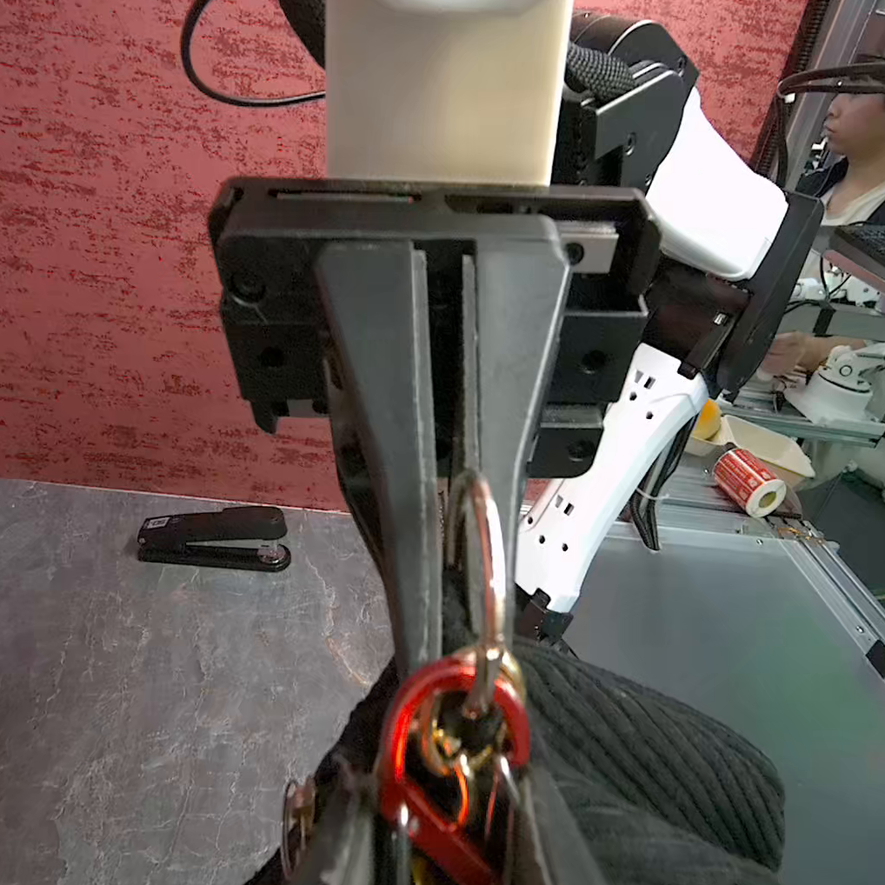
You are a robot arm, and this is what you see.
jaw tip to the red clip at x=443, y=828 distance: 14 millimeters
